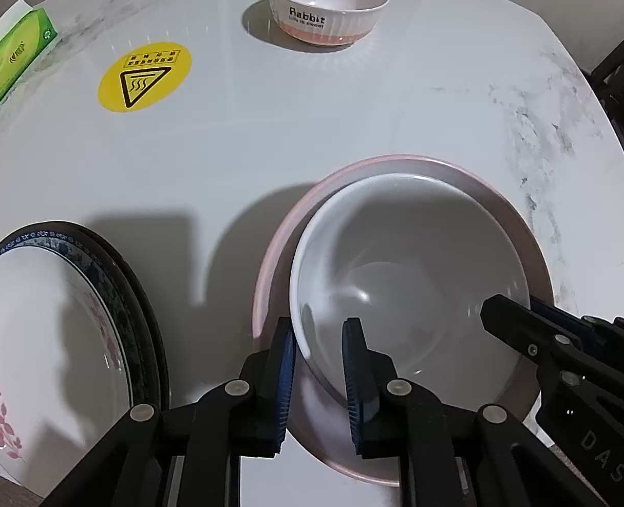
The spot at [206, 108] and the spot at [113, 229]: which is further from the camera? The spot at [206, 108]
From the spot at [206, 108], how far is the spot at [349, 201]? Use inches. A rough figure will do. 7 inches
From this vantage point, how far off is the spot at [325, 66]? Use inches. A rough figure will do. 10 inches
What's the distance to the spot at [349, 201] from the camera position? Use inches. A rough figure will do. 5 inches
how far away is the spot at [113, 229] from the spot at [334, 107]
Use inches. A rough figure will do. 8 inches
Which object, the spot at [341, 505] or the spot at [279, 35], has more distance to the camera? The spot at [279, 35]
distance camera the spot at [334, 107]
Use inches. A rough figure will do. 10 inches
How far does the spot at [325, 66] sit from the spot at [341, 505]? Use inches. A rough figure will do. 14 inches
